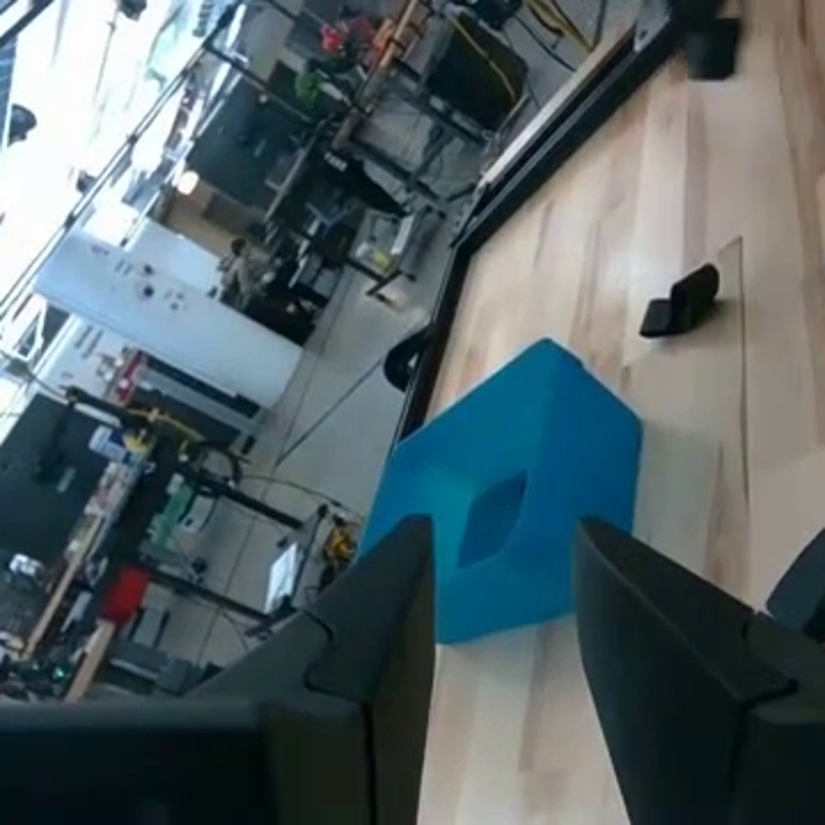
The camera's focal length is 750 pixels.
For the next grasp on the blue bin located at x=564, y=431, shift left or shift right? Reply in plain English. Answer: To center on the blue bin located at x=564, y=431, the arm must translate right.
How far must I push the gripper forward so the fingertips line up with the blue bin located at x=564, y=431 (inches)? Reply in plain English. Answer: The approach-axis offset between the TCP and the blue bin located at x=564, y=431 is 9.1 inches.
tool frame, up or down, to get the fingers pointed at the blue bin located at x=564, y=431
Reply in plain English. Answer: To aim directly at the blue bin located at x=564, y=431, the end effector must shift, in its own frame, down.
